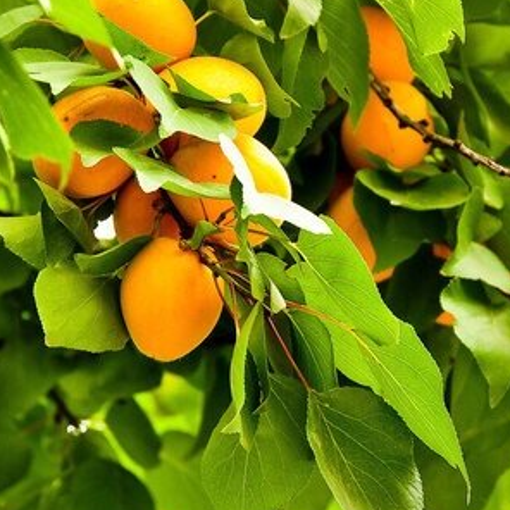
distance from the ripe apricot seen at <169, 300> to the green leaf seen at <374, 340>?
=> I get 7.6 cm.
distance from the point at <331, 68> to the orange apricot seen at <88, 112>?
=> I get 14.1 cm.
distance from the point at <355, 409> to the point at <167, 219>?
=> I get 10.1 cm.
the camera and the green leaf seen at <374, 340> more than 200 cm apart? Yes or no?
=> No
